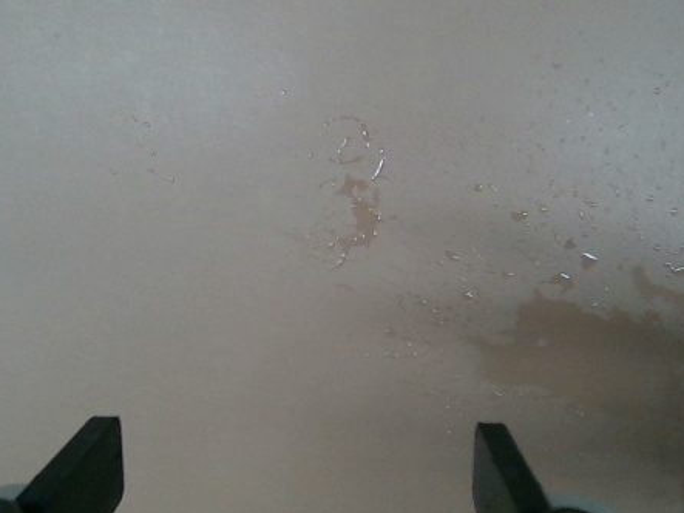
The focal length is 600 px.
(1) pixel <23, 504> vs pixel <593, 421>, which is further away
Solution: The farther one is pixel <593, 421>.
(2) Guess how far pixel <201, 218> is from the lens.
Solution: Somewhere near 58.1 centimetres.
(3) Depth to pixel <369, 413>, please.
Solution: About 62.0 centimetres.
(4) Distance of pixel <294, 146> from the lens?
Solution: Approximately 56.8 centimetres.
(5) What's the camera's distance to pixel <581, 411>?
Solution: 62.2 centimetres.
